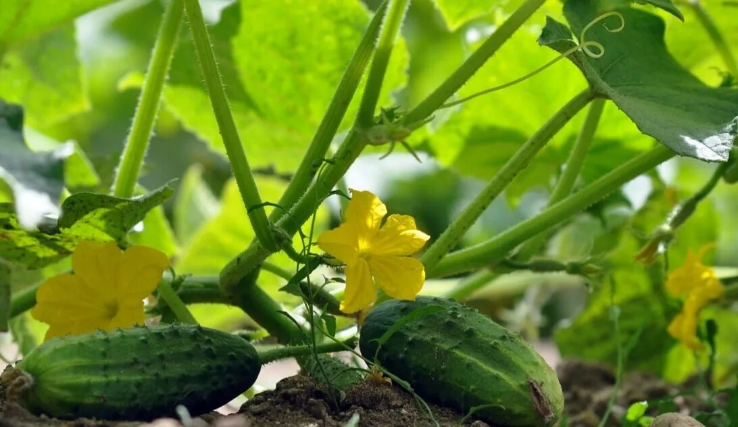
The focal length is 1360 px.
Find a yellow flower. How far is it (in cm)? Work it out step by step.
Position in the image: (99, 290)
Edges: (35, 317), (165, 257)
Size in pixels = √((165 - 35)² + (317 - 257)²) = 143 px
True size ≈ 5.7 cm
Depth = focal length × true size / size in pixels = 1360 × 5.7 / 143 = 54.2 cm
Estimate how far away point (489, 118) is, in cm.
72.9
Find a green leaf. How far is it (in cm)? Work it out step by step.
Position in the image: (106, 215)
Edges: (59, 223), (171, 195)
Size in pixels = √((171 - 59)² + (223 - 195)²) = 115 px
True size ≈ 4.6 cm
Depth = focal length × true size / size in pixels = 1360 × 4.6 / 115 = 54.4 cm
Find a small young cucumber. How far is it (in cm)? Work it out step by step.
Position in the image: (138, 373)
Edges: (28, 382), (258, 364)
Size in pixels = √((258 - 28)² + (382 - 364)²) = 231 px
True size ≈ 8.3 cm
Depth = focal length × true size / size in pixels = 1360 × 8.3 / 231 = 48.9 cm
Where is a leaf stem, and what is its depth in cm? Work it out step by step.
Position in the image: (549, 215)
Edges: (427, 275), (671, 151)
Size in pixels = √((671 - 427)² + (275 - 151)²) = 274 px
True size ≈ 12.2 cm
Depth = focal length × true size / size in pixels = 1360 × 12.2 / 274 = 60.6 cm
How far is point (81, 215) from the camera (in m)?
0.53
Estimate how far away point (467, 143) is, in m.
0.75
